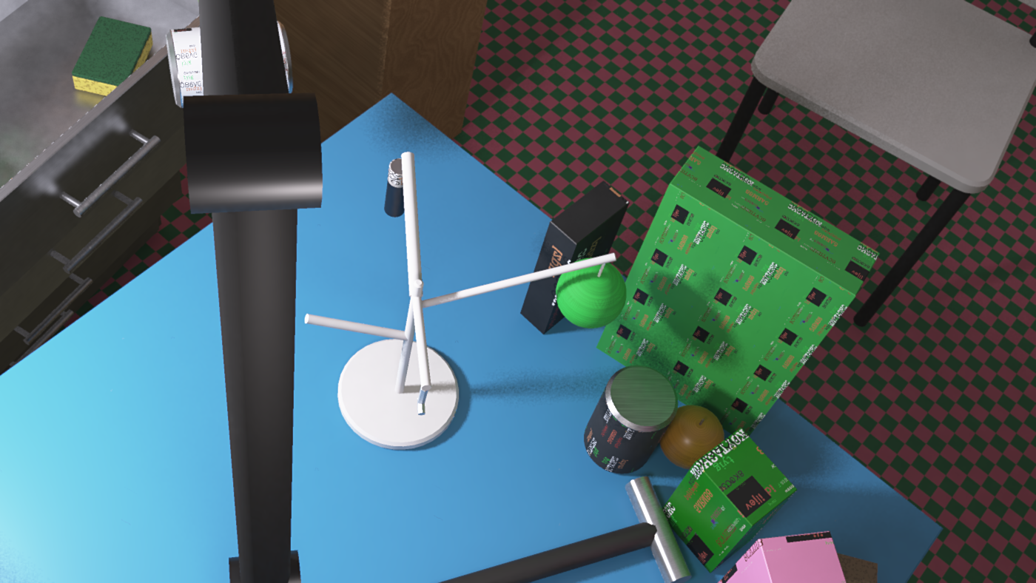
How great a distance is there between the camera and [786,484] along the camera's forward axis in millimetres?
1134

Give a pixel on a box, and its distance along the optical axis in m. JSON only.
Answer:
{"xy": [570, 245], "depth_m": 1.191}

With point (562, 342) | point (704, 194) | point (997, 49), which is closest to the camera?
point (704, 194)

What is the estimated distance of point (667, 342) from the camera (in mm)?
1253

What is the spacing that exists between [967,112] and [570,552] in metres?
1.24

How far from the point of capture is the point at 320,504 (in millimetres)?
1183

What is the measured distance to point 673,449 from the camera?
4.053ft

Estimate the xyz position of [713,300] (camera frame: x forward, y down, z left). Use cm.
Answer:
(116.3, 0.9, -19.0)

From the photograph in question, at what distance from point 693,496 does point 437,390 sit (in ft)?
0.94

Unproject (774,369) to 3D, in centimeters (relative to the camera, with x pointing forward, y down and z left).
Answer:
(118.5, 7.7, -25.4)

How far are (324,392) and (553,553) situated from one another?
291mm

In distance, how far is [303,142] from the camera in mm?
533

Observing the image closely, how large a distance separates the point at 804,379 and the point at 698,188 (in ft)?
4.05

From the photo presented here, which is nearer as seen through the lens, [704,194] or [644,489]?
[704,194]

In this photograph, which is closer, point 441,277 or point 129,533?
point 129,533

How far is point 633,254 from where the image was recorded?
2.32 metres

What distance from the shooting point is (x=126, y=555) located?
3.691 ft

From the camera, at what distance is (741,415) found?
4.165 feet
